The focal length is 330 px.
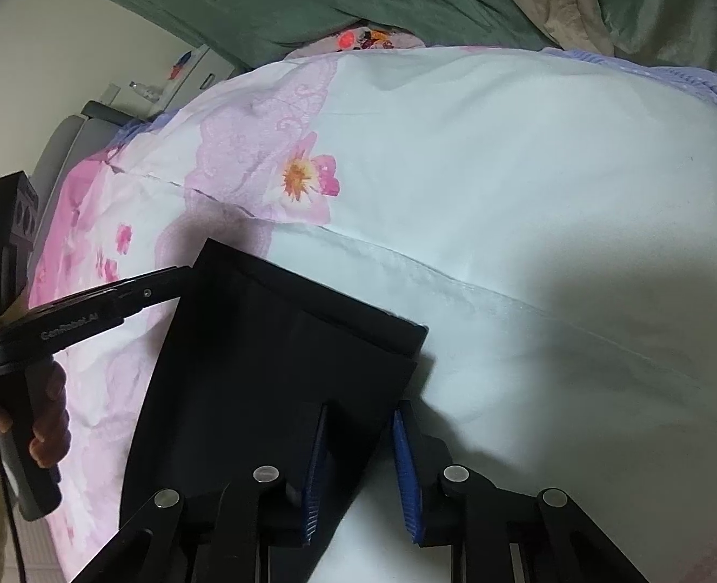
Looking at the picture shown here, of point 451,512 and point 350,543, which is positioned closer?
point 451,512

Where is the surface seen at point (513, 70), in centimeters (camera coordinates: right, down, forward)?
(6.4, -9.4, 10.6)

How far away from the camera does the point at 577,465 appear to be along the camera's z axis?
7.1 centimetres

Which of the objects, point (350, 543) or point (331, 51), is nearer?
point (350, 543)

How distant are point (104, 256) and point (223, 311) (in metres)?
0.245

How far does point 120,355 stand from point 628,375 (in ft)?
1.128

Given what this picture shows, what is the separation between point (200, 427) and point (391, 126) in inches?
7.28

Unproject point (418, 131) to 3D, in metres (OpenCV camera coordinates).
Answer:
(0.025, -0.068, 0.128)

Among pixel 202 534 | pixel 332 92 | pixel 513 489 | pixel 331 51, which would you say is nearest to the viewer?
pixel 202 534

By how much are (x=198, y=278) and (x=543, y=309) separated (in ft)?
0.654

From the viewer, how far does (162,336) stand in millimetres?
218

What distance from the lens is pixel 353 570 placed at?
0.316 ft

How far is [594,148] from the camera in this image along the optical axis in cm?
8.3

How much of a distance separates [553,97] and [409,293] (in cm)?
9.7

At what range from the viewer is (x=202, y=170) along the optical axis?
8.94 inches

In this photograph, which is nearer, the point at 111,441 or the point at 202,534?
the point at 202,534

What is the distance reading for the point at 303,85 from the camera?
18.9cm

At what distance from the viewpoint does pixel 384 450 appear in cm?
11.0

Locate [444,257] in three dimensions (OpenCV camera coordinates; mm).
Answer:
(31, -13, 116)

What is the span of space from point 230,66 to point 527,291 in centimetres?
178.5

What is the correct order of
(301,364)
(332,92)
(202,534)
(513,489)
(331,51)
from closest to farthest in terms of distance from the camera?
1. (202,534)
2. (513,489)
3. (301,364)
4. (332,92)
5. (331,51)

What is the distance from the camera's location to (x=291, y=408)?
0.437 ft

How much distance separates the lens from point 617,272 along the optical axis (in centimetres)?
7.6
